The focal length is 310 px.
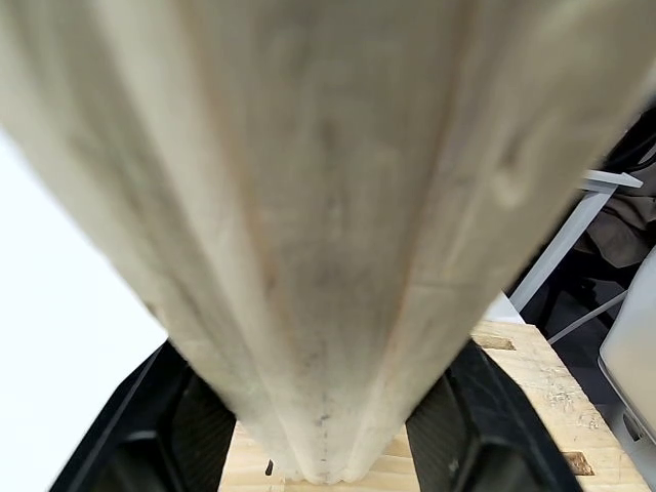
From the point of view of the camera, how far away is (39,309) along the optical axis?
0.694 feet

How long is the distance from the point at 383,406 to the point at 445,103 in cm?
5.6

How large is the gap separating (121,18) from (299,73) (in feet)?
0.048

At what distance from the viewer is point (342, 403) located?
2.48 inches

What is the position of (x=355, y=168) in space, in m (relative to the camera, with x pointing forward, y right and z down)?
(0.033, 0.003, -0.011)

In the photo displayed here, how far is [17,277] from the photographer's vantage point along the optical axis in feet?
0.742

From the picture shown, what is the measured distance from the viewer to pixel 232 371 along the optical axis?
60 millimetres

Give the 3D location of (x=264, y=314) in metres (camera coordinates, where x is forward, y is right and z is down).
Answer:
(0.049, -0.010, 0.007)

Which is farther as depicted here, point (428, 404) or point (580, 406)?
point (580, 406)

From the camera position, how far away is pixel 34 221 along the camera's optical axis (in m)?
0.274

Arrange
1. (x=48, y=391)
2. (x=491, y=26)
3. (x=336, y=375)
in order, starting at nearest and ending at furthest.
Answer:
(x=491, y=26) → (x=336, y=375) → (x=48, y=391)

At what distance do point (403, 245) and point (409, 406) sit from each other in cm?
4.3

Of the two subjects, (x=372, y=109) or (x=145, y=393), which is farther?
(x=145, y=393)

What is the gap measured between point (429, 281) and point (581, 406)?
0.871 ft

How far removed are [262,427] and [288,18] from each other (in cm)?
7.7

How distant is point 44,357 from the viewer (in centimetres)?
18.8

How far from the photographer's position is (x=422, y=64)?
0.092 ft

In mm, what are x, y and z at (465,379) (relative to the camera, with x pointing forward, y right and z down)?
(59, 26, 21)

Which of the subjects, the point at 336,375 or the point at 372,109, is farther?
the point at 336,375

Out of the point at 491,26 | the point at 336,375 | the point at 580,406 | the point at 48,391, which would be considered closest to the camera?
the point at 491,26

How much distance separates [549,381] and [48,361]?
34.0cm

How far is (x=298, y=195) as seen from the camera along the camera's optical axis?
0.035m

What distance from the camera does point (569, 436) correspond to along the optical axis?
0.205m
